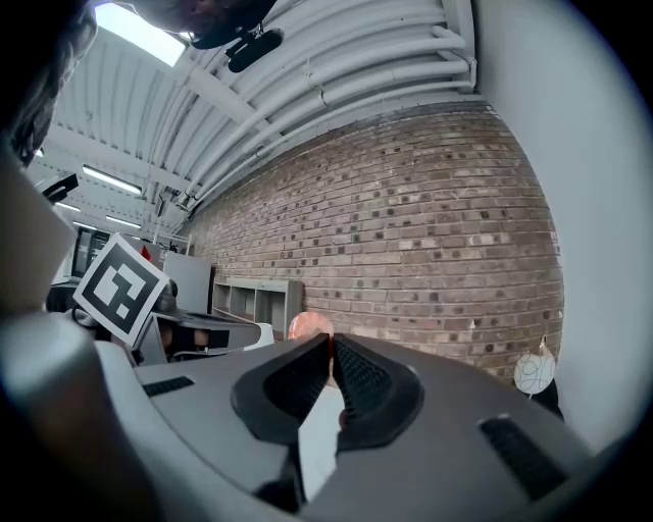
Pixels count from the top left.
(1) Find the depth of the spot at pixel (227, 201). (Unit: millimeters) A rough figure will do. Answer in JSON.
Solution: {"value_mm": 1692}
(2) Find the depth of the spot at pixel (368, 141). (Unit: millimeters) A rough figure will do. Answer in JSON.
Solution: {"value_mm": 860}
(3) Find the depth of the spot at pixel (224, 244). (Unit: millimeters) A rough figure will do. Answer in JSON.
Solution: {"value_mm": 1473}
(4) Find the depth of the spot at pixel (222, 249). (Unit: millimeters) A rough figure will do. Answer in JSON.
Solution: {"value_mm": 1476}
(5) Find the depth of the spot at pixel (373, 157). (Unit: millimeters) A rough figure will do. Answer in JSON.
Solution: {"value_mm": 818}
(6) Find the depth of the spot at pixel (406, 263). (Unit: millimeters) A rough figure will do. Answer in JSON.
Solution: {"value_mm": 646}
